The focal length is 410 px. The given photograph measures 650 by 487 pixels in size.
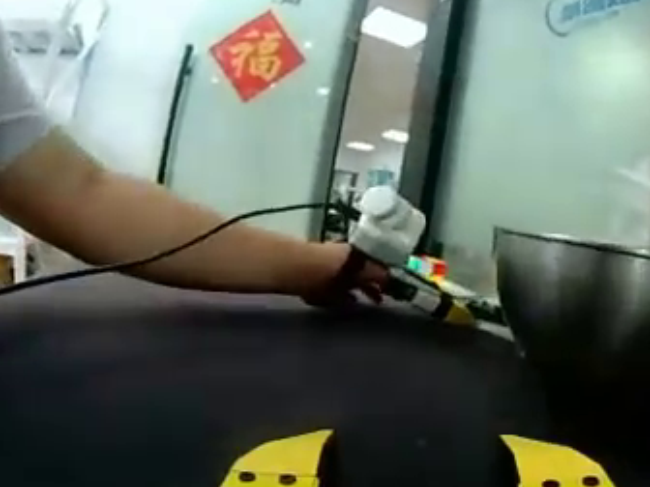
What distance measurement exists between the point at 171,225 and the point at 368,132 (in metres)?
1.547

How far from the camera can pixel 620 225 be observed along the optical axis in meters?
0.434

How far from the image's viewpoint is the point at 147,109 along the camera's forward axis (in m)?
1.706

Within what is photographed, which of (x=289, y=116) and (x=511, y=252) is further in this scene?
(x=289, y=116)

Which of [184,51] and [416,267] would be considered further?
[184,51]

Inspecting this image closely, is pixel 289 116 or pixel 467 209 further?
pixel 289 116

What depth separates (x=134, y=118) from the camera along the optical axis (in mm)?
1709

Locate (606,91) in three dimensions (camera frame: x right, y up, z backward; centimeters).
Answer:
(39.5, 22.7, -45.9)

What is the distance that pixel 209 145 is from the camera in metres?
1.738

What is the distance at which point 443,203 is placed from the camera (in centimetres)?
87.3

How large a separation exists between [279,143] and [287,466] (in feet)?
5.768

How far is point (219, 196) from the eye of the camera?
1.770m

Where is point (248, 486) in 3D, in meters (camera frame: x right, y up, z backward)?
(-0.019, -0.052, -0.078)

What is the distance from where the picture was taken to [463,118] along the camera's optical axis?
82.3cm

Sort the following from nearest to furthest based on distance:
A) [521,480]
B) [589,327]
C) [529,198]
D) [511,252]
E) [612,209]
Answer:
[521,480] < [589,327] < [511,252] < [612,209] < [529,198]

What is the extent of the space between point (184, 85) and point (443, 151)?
1.337 meters

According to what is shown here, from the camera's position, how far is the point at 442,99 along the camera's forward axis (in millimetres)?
864

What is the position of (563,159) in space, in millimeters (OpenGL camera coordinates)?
(361, 133, -541)

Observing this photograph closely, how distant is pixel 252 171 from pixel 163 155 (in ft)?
1.371

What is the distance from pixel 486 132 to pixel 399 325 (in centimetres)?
49.5

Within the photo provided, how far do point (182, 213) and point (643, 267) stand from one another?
1.165ft

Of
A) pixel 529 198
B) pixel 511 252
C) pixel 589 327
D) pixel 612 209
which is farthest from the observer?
pixel 529 198

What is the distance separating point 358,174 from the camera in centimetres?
181.4
